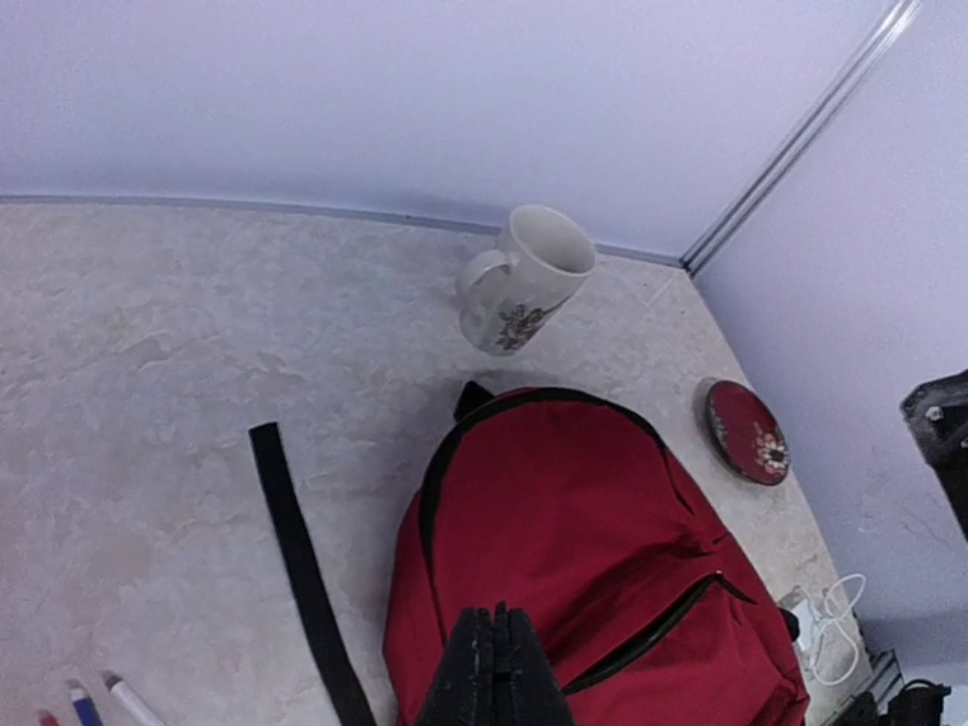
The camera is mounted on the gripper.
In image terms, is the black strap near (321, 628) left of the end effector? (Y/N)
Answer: Y
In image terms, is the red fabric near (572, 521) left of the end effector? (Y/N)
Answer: N
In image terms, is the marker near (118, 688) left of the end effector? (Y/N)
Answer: Y
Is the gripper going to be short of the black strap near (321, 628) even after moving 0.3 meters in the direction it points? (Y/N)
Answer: N
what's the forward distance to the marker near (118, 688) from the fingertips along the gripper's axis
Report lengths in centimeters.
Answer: Ignoring sideways offset, the marker near (118, 688) is ahead of the fingertips along the gripper's axis by 6.2 centimeters.
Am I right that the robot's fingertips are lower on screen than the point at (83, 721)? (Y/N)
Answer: N.
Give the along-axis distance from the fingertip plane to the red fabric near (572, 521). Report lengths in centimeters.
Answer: The fingertips would draw even with the red fabric near (572, 521) after a forward move of 25.9 centimeters.
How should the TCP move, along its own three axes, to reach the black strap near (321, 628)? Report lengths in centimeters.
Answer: In the end effector's own frame, reaching the black strap near (321, 628) takes a move of 11.5 centimeters left, 22.3 centimeters down and 15.4 centimeters forward.
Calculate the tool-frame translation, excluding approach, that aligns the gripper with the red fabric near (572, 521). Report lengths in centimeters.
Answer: The in-plane displacement from the gripper axis to the red fabric near (572, 521) amounts to 7.1 centimeters right and 21.3 centimeters down.
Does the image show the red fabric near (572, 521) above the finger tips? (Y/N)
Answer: Y.
